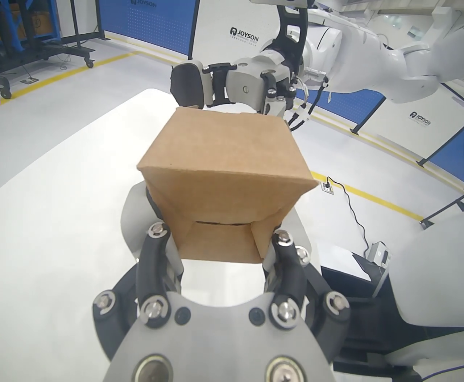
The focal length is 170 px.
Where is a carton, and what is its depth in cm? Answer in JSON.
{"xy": [220, 152], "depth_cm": 8.2}
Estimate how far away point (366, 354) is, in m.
0.541
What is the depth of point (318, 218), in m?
1.342
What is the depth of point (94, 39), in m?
2.499
